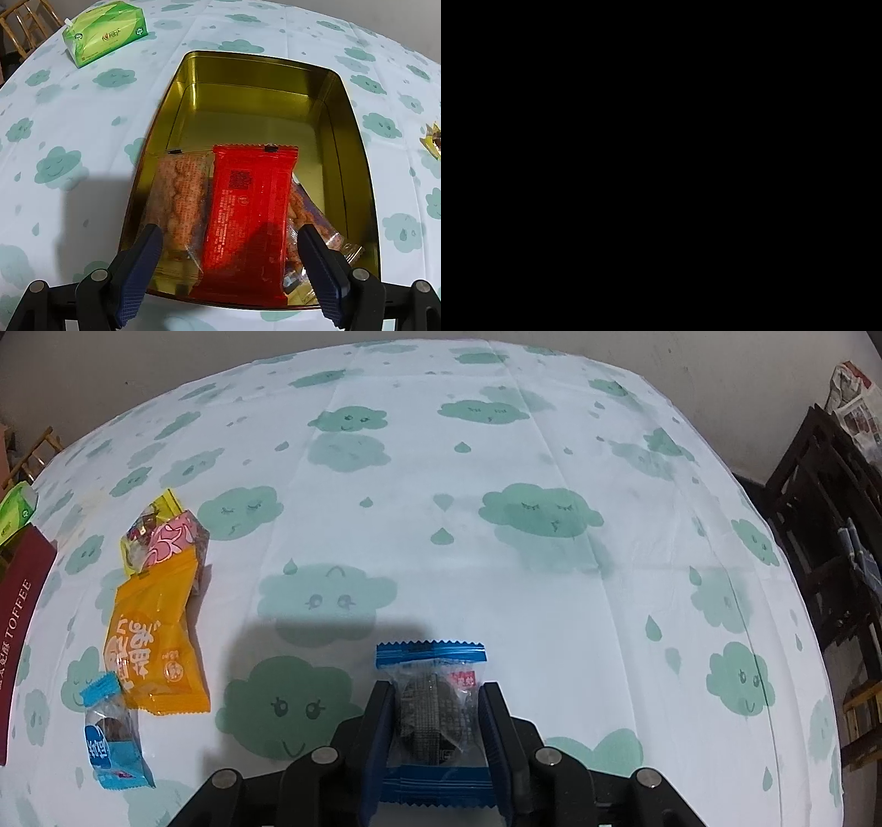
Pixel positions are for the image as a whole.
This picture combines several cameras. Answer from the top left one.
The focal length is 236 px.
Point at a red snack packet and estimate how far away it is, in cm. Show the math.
Location: (250, 212)
Opposite edges: (207, 222), (287, 227)
Apparent size = sqrt((287 - 207)^2 + (227 - 222)^2) = 80 px
Real size ≈ 5.1 cm
Distance = focal length * real size / apparent size = 236 * 5.1 / 80 = 15.0 cm
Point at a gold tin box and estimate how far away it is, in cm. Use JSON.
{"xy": [340, 136], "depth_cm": 22.7}
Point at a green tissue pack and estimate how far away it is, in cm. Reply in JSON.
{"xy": [106, 33], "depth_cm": 29.0}
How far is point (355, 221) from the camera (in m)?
0.179
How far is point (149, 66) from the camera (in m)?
0.299
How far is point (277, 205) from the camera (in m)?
0.150
